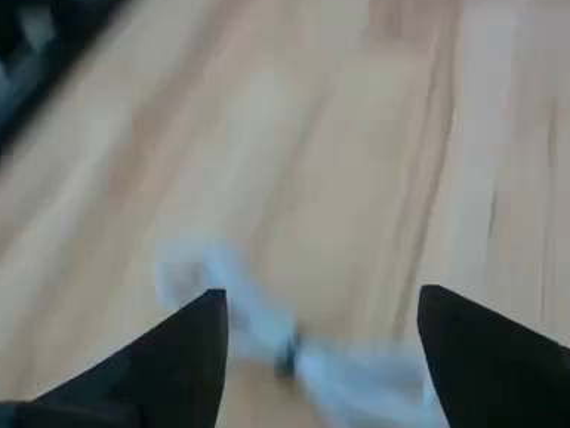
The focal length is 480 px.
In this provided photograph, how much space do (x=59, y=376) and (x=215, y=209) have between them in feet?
0.325

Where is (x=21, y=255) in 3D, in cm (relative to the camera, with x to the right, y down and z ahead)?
(-13.2, 2.1, 23.7)

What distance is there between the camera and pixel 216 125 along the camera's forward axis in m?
0.267

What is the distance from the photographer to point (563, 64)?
24.7 cm

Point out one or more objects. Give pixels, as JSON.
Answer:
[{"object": "white cable", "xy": [304, 370]}]

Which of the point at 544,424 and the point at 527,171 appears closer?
the point at 544,424

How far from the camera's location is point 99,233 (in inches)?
9.31

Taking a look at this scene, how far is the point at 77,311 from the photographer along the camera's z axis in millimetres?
212

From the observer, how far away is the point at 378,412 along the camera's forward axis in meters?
0.156

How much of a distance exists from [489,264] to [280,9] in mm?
219

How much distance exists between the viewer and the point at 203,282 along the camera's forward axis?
0.671ft

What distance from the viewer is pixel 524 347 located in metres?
0.073

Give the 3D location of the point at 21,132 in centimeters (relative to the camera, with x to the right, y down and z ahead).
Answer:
(-16.2, -5.0, 29.1)

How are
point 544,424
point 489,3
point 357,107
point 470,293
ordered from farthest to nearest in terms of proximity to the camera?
point 489,3 → point 357,107 → point 470,293 → point 544,424

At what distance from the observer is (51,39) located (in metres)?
0.325

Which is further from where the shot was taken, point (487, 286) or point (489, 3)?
point (489, 3)

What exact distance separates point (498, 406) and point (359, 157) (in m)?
0.171

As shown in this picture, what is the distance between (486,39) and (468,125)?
67 mm
